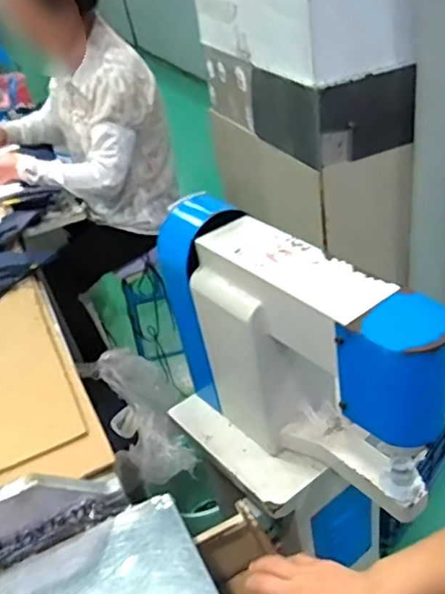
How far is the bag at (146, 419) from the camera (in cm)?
140.5
